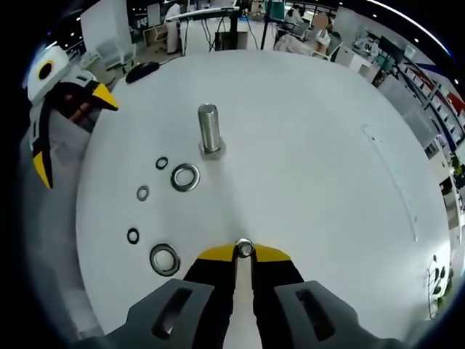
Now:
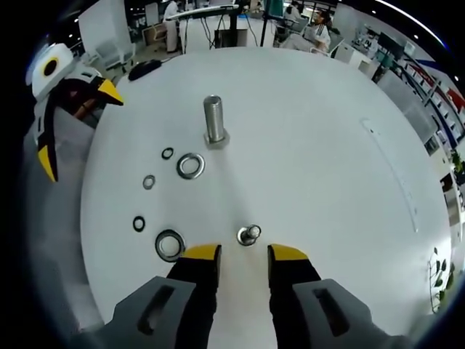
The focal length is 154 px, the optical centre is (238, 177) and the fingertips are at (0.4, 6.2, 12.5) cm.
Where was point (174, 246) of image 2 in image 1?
[169, 261]
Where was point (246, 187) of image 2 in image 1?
[243, 200]
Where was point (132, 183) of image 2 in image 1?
[126, 193]
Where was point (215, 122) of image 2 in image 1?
[210, 132]
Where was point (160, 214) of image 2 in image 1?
[155, 227]
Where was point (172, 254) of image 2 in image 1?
[167, 268]
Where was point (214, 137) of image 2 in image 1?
[210, 147]
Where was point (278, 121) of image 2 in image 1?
[277, 129]
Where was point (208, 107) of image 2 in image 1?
[202, 116]
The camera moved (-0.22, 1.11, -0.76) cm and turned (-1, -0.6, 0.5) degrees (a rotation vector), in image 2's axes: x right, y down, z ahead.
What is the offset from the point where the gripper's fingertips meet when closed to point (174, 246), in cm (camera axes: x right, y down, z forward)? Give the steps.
Match in image 1: (169, 261)
Lens distortion: too large to triangulate
Depth ≈ 13.7 cm
Right of the camera ≈ -6.5 cm
Down from the camera ≈ 7.1 cm
From the fingertips = (right, down, depth) - fingertips = (-6.5, 7.1, 13.7) - (0.4, 6.2, 12.5) = (-6.9, 0.9, 1.2) cm
If I closed now, would that point be between the fingertips? no
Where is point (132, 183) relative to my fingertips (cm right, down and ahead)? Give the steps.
Match in image 1: (126, 193)
Lens distortion: too large to triangulate
Depth ≈ 16.6 cm
Right of the camera ≈ -13.7 cm
Down from the camera ≈ 0.7 cm
From the fingertips = (right, down, depth) - fingertips = (-13.7, 0.7, 16.6) - (0.4, 6.2, 12.5) = (-14.1, -5.5, 4.1) cm
If I closed now, would that point be between the fingertips? no
